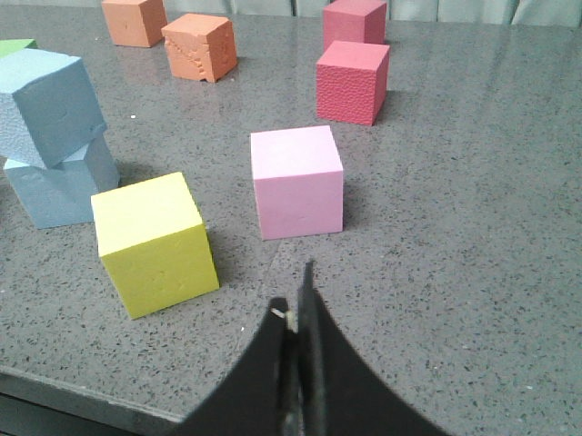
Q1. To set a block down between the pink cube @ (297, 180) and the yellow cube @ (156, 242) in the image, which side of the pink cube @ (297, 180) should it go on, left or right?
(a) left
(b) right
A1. a

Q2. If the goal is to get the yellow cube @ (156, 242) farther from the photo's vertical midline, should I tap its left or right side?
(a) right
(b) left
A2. a

